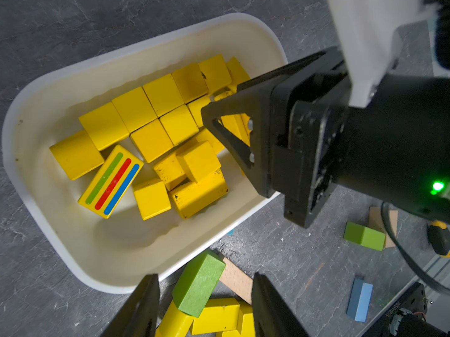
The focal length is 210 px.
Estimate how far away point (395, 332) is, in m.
0.389
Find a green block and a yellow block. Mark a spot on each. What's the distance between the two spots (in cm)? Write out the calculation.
Green block: pixel (199, 278), depth ≈ 22.0 cm
Yellow block: pixel (76, 153), depth ≈ 17.1 cm
Gap in the image plane ≈ 15.8 cm
Depth gap = 22.0 - 17.1 = 4.9 cm
Total distance = sqrt(gap in the image plane^2 + depth gap^2) = sqrt(15.8^2 + 4.9^2) = 16.5 cm
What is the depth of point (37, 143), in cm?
15.7
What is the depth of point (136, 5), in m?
0.214
